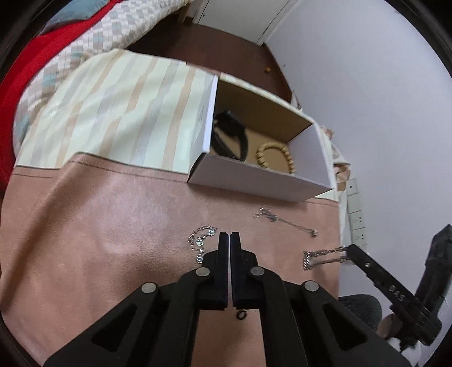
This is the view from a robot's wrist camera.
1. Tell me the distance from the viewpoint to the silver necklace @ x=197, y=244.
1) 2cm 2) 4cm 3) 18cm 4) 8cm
3) 18cm
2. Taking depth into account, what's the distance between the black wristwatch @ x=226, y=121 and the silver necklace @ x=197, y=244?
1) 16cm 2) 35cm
1) 16cm
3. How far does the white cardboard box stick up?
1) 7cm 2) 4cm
1) 7cm
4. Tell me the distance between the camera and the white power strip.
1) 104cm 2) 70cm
2) 70cm
